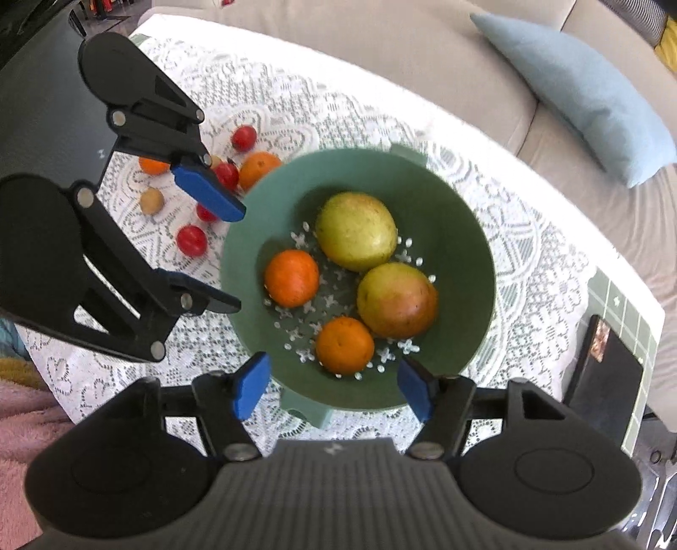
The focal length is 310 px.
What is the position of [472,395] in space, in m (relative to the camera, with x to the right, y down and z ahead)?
(0.041, 0.032, 0.084)

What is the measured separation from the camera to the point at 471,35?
457 mm

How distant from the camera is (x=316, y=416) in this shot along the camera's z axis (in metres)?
0.17

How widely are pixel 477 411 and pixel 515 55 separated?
25.08 inches

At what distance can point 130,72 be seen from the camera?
0.315 ft

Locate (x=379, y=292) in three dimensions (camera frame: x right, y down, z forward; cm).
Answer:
(3.3, 0.5, 23.2)

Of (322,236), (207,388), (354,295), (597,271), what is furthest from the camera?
(597,271)

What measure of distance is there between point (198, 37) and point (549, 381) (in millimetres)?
763

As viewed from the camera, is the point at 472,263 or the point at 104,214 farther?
the point at 472,263

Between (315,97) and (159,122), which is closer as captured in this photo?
(159,122)

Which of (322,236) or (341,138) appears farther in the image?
(341,138)

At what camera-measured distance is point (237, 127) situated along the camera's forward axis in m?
0.34

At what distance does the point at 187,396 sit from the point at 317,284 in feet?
0.59

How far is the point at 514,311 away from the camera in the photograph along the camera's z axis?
11.57 inches

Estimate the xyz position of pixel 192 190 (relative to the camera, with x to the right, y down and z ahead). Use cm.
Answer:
(-7.6, -5.1, 15.4)

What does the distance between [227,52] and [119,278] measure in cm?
49.5

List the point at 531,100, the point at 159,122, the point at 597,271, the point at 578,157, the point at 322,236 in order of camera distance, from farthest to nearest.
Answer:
1. the point at 531,100
2. the point at 578,157
3. the point at 597,271
4. the point at 322,236
5. the point at 159,122

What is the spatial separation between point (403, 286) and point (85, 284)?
19.8 centimetres

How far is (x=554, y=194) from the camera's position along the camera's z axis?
0.35 metres

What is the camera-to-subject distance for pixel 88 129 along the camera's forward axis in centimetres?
8.1

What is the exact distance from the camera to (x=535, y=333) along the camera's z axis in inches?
11.34

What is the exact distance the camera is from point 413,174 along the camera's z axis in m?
0.24

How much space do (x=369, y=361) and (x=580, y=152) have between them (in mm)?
516
